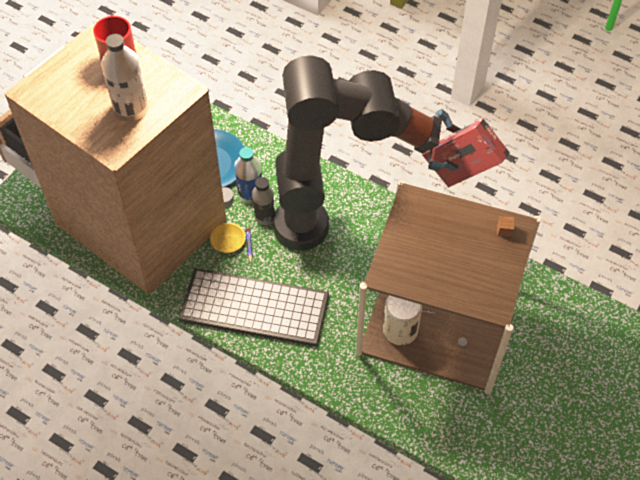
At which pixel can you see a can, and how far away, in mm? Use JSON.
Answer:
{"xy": [401, 320], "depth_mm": 2021}

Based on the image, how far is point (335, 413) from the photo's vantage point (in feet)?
6.728

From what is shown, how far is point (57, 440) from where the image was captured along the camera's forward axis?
2731 mm

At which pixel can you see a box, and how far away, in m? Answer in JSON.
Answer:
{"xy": [469, 152], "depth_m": 2.077}

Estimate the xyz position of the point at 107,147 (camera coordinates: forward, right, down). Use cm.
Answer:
(184.6, -38.8, -16.9)

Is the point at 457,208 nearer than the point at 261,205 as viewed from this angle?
Yes

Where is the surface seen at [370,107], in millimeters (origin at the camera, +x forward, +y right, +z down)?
(1940, 97, -254)

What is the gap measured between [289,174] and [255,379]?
930 millimetres

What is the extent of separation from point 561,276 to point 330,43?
5.245ft

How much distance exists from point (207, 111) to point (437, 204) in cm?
48.4

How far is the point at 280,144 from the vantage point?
95.01 inches

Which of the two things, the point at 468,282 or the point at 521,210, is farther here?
the point at 521,210

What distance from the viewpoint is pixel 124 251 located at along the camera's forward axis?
6.868 feet

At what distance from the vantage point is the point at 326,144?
3283 mm

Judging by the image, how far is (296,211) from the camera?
2.134m

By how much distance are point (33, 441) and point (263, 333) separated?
0.959 m

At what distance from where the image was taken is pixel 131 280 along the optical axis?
220.1 cm

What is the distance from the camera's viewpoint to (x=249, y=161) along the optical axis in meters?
2.214
